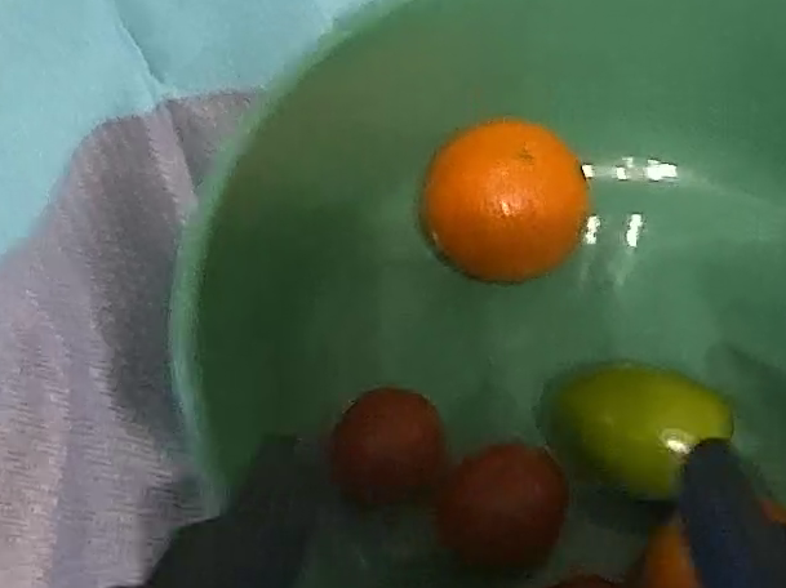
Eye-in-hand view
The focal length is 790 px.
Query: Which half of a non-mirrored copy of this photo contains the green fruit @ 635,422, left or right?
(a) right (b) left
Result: a
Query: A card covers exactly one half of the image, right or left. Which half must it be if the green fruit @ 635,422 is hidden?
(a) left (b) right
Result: b
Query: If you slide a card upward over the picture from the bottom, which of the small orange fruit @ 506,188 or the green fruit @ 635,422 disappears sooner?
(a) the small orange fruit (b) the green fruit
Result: b
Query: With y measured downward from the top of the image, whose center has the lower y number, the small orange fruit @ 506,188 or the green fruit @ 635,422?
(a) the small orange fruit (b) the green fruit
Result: a
